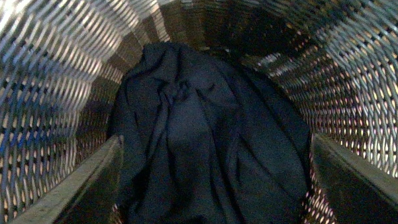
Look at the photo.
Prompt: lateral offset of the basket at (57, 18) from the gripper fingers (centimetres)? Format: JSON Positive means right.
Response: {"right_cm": -11.9}

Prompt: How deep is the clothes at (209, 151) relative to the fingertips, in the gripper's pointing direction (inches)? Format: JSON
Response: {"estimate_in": 5.6}

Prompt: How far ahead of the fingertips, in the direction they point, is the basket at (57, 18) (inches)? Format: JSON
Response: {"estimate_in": 5.6}

